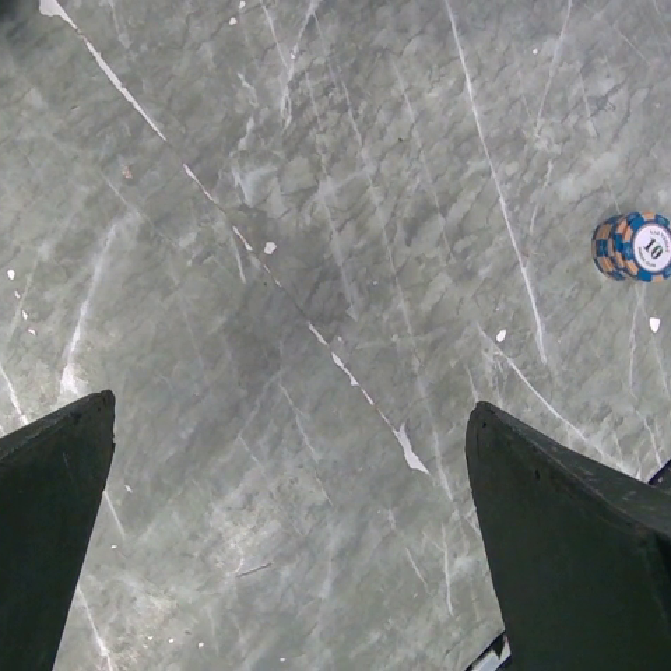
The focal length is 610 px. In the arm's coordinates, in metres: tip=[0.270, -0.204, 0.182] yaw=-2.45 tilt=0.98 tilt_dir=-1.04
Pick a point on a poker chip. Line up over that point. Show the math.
Poker chip: pixel (633, 241)
Going straight down, the gripper lands at: (227, 395)
Error right in the image ≈ 0.227 m
Error up in the image ≈ 0.090 m
Image right, in the arm's axes = (cos(yaw), sin(yaw)) = (cos(-2.45), sin(-2.45)) = (-0.770, -0.638)
Image up, in the arm's axes = (-sin(yaw), cos(yaw)) = (0.638, -0.770)
Move = error right × image right + error up × image up = 0.227 × (-0.770, -0.638) + 0.090 × (0.638, -0.770) = (-0.117, -0.214) m
Goal = tip + move = (0.270, -0.204) + (-0.117, -0.214) = (0.153, -0.418) m
Length of the move = √((-0.117)² + (-0.214)²) = 0.244 m
Lined up to begin with (within 0.02 m)? 0.244 ≥ 0.02, so no
